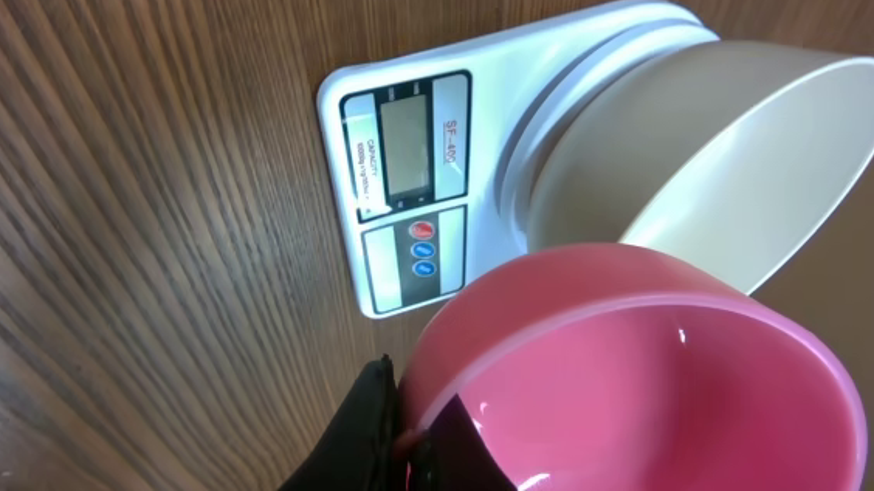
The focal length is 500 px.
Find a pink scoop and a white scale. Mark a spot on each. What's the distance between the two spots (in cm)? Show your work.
Pink scoop: pixel (639, 383), depth ~ 11.0 cm
White scale: pixel (445, 118), depth ~ 21.4 cm
Difference in the image plane ~ 8.5 cm
Depth difference = 21.4 - 11.0 = 10.4 cm
Total distance = sqrt(difference in the image plane**2 + depth difference**2) = sqrt(8.5**2 + 10.4**2) = 13.4 cm
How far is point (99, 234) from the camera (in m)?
0.203
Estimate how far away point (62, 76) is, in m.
0.163
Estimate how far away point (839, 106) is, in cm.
21.3
